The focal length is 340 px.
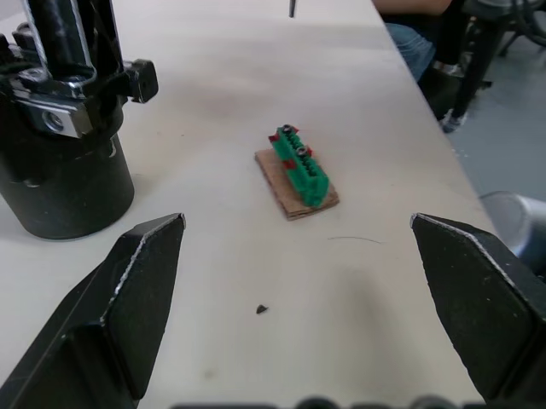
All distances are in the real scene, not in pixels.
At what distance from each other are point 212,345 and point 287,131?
0.10 meters

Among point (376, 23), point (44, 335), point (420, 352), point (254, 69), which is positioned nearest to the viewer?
point (44, 335)

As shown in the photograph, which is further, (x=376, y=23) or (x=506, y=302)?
(x=376, y=23)

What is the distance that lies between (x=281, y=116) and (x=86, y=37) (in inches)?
5.09

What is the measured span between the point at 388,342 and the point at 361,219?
0.180 ft

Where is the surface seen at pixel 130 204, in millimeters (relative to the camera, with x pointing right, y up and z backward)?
(-63, 0, -149)

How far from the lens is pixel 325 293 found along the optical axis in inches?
4.64

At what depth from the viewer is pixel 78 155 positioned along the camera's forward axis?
0.372 feet

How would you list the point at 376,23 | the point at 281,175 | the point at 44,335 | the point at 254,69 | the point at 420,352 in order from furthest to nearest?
1. the point at 376,23
2. the point at 254,69
3. the point at 281,175
4. the point at 420,352
5. the point at 44,335

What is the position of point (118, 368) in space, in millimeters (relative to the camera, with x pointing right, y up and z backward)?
(-29, -30, -62)

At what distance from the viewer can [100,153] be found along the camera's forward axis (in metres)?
0.12

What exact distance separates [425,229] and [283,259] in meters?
0.05

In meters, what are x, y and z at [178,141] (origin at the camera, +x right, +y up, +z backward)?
(-0.052, 0.035, -0.187)

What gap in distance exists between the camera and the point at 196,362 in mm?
99

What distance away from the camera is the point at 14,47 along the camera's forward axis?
12.0 cm

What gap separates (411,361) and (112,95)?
0.12m

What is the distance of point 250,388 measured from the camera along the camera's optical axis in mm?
95

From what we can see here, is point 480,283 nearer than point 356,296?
Yes

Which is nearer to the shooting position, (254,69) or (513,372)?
(513,372)

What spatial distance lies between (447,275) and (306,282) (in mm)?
51

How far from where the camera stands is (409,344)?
0.343ft

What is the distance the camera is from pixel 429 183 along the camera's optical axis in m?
0.17

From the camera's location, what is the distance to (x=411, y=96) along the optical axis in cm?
23.6
